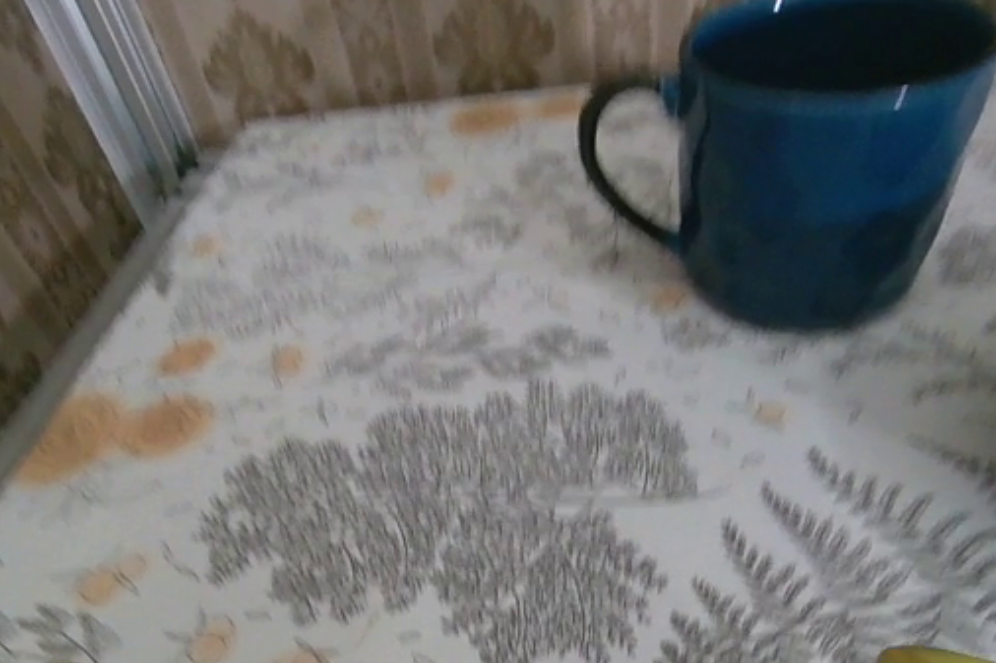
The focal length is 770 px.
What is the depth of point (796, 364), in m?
0.254
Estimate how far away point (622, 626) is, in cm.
20.0
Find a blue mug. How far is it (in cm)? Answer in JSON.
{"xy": [825, 103], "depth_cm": 19.9}
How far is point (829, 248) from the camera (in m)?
0.231
